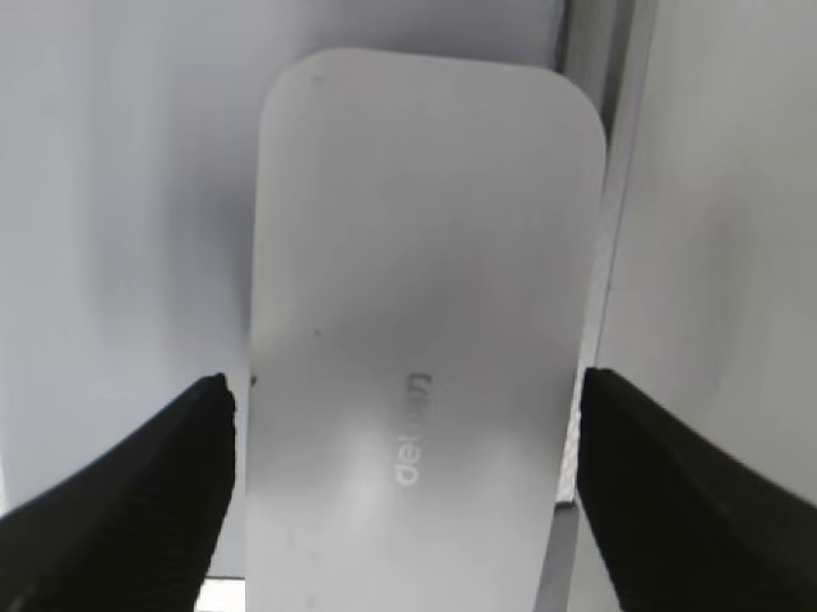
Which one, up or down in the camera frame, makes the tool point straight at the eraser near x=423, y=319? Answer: up
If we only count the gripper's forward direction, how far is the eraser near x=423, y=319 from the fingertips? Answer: 0.9cm
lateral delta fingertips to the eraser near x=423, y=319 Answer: 0.4cm right
